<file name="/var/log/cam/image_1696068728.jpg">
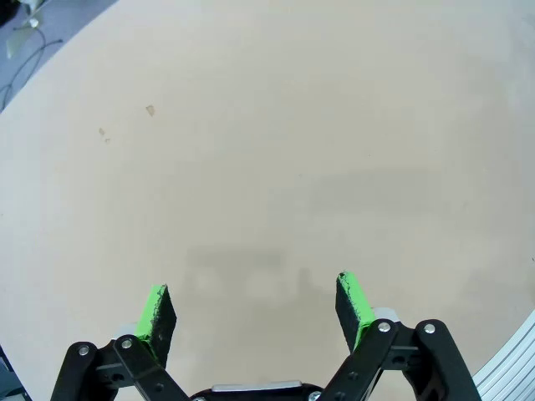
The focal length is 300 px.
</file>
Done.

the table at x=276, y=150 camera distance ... 25.3 cm
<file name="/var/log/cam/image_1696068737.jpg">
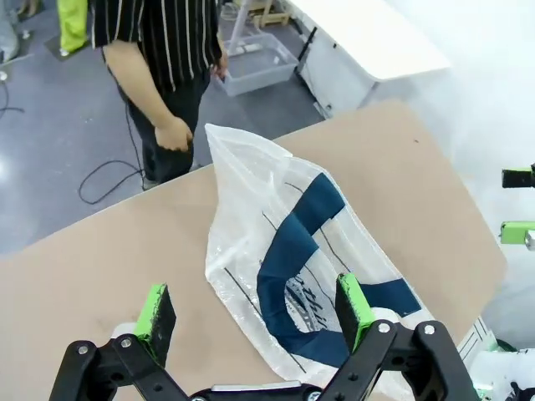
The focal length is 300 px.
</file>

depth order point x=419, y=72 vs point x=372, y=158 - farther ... point x=419, y=72
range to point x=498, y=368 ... 55.3 cm
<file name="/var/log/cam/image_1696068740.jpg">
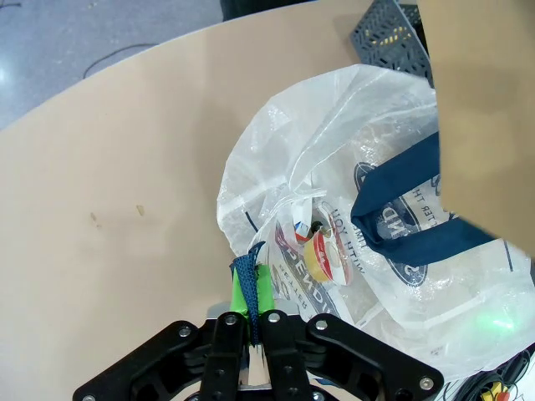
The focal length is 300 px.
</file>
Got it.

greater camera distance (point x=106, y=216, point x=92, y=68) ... point x=92, y=68
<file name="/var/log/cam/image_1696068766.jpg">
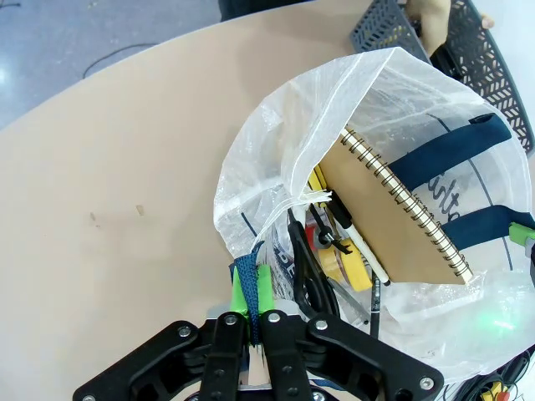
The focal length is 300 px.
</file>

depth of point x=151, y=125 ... 33.5 cm
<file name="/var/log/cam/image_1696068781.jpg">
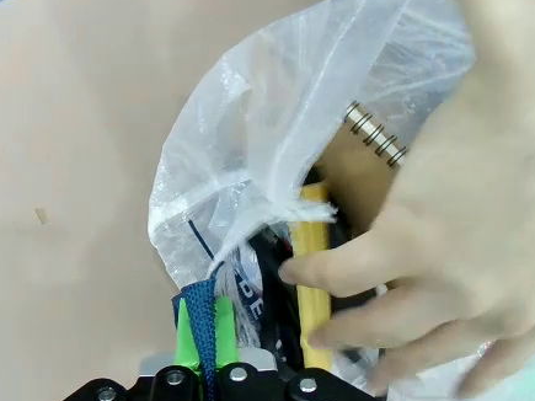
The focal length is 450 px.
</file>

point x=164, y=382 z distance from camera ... 10.0 cm
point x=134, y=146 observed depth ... 34.0 cm
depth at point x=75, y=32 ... 33.1 cm
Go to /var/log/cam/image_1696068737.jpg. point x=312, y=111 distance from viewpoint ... 191.0 cm
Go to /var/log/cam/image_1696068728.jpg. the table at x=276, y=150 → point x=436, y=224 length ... 15.3 cm
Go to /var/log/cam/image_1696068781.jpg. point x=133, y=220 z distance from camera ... 33.5 cm
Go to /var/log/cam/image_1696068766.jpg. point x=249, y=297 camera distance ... 12.1 cm
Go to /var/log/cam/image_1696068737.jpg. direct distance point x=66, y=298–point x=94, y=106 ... 153.3 cm
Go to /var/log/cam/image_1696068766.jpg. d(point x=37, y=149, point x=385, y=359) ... 40.5 cm
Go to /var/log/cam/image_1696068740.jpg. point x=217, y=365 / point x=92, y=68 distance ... 145.7 cm
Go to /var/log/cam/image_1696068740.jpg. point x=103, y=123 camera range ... 32.0 cm
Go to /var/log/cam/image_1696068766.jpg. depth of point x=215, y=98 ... 35.5 cm
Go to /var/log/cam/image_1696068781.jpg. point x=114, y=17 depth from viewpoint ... 34.2 cm
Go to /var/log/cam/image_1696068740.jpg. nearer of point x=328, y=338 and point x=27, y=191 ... point x=328, y=338
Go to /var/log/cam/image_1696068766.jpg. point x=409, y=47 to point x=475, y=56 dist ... 22.7 cm
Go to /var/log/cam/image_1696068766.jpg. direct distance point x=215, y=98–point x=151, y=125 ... 8.4 cm
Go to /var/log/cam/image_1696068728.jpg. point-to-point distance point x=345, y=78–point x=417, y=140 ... 8.6 cm
